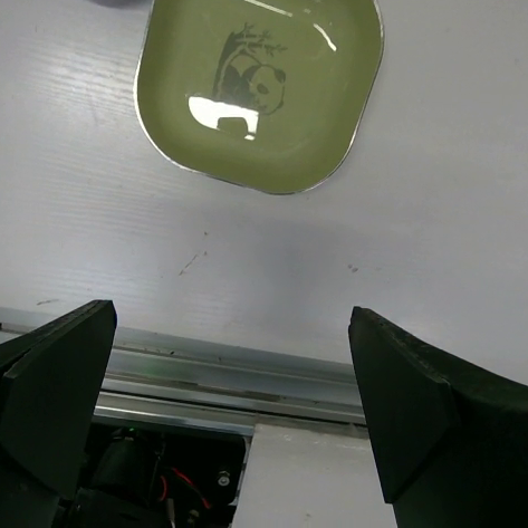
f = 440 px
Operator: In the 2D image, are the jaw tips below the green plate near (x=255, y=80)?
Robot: Yes.
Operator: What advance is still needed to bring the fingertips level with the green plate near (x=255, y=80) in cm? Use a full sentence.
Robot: The fingertips would draw even with the green plate after a forward move of 20.8 centimeters.
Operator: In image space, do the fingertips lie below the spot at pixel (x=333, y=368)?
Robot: No.
